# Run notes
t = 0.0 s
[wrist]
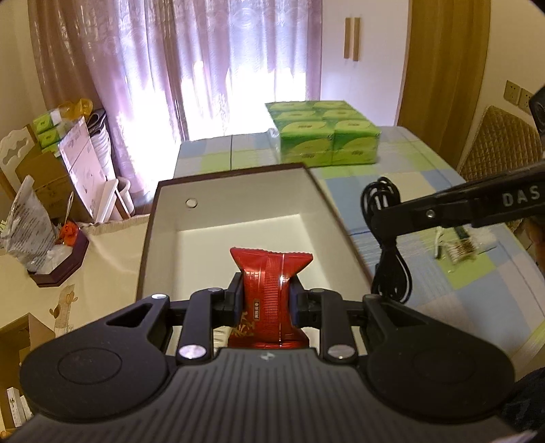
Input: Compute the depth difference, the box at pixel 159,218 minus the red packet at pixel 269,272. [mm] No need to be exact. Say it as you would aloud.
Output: Two hundred thirty-three millimetres
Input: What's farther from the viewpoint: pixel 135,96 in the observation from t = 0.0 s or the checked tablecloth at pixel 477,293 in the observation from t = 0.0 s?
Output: Pixel 135,96 in the observation from t = 0.0 s
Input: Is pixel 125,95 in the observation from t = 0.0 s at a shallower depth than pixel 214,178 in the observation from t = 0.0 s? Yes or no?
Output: No
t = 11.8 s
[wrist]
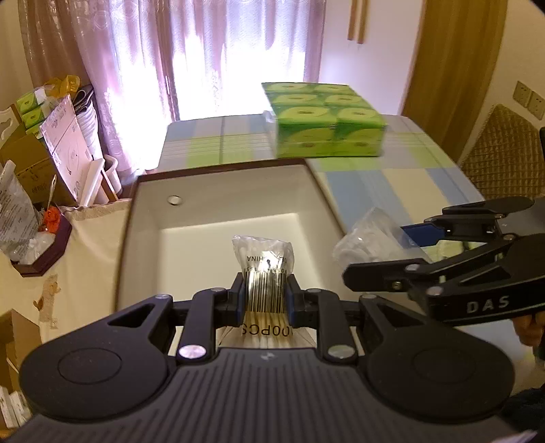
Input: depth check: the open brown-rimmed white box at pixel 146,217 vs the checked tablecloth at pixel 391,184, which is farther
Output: The checked tablecloth
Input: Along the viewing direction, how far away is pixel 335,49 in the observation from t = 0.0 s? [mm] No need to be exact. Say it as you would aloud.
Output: One thousand one hundred twenty-seven millimetres
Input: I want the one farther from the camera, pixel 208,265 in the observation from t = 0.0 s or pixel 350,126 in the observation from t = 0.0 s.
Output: Pixel 350,126 in the observation from t = 0.0 s
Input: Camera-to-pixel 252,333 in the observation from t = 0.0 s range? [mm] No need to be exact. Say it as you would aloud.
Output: One hundred thirteen millimetres
